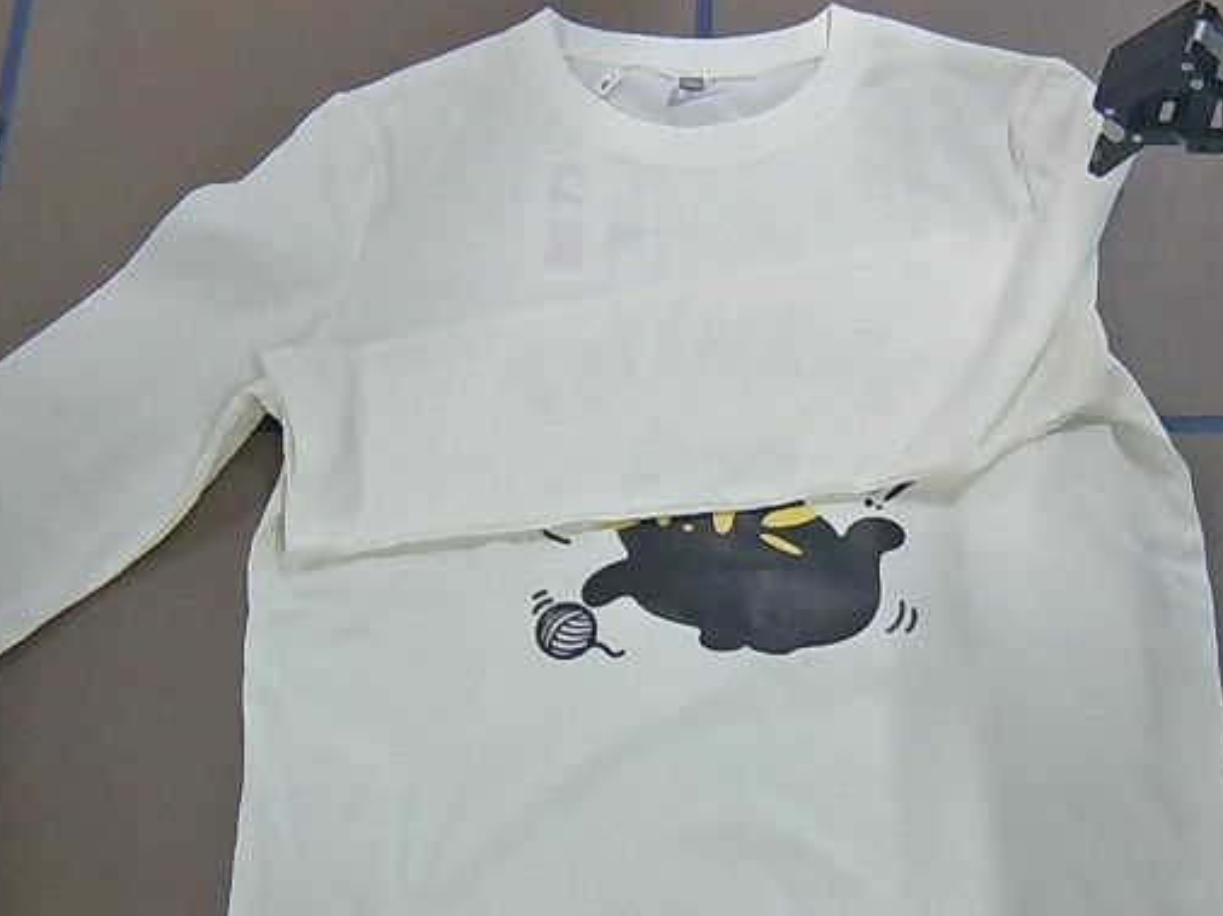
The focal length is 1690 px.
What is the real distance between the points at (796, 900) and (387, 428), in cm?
32.9
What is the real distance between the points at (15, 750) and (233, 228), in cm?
30.2
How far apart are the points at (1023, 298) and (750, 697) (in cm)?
26.2
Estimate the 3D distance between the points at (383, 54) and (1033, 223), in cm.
38.9
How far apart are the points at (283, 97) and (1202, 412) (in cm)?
54.9
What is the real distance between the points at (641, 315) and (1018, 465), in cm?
21.9
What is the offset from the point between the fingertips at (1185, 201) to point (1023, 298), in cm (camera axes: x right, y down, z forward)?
-5.1, 1.7, 13.6
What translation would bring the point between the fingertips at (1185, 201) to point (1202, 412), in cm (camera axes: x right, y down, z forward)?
4.5, 7.8, 13.7
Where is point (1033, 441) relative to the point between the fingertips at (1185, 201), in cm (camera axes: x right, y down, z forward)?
-4.7, 9.4, 12.9
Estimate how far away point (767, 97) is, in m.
0.968
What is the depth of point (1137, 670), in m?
0.849
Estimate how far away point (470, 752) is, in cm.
83.2
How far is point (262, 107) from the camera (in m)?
0.972
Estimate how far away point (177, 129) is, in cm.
96.6
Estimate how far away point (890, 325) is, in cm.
91.9
